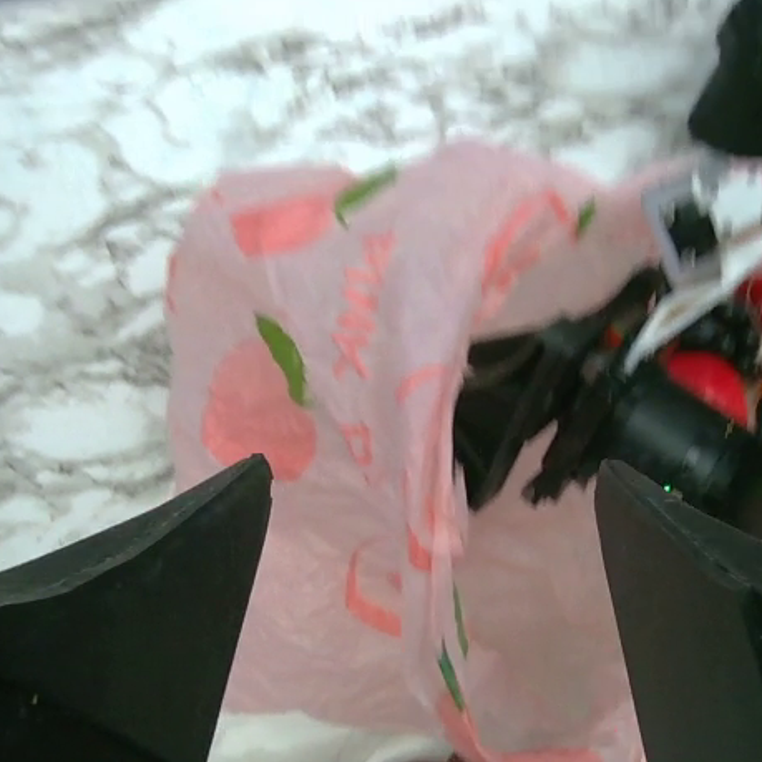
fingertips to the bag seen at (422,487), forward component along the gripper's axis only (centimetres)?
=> 3.3 cm
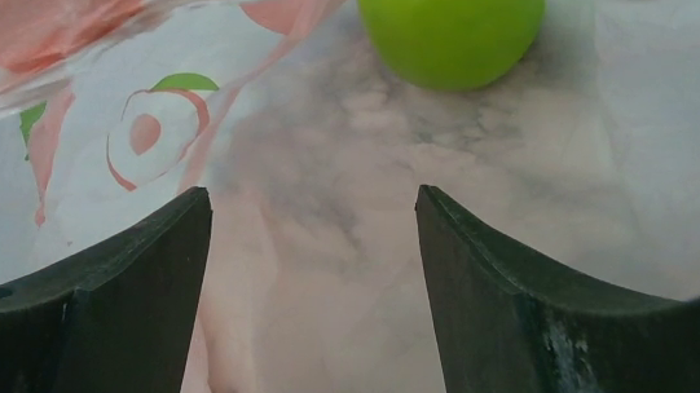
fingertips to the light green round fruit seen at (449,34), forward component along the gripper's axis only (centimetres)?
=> 7.9 cm
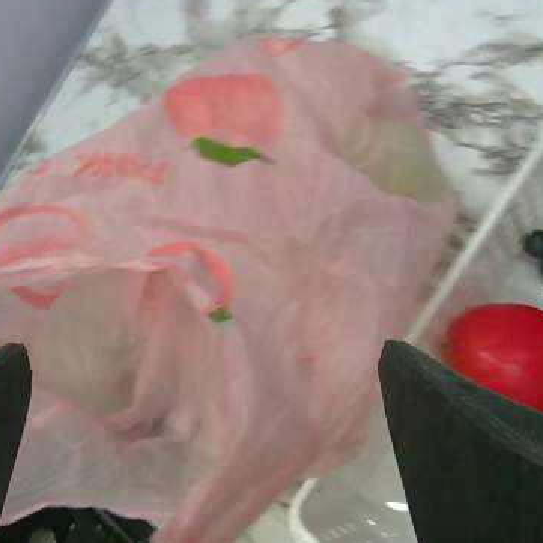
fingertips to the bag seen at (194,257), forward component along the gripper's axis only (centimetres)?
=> 11.8 cm
